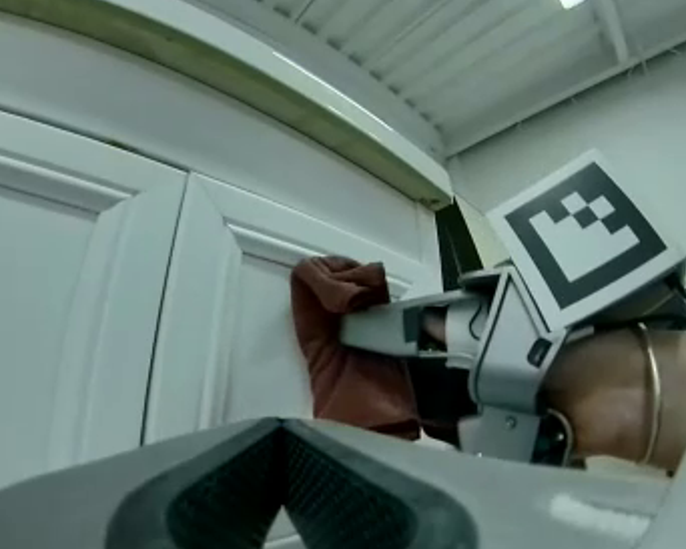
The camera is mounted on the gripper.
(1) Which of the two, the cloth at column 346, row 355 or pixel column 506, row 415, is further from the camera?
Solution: The cloth at column 346, row 355 is farther.
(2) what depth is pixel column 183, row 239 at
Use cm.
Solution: Roughly 18.2 cm.
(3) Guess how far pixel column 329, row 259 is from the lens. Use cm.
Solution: 21.2 cm.
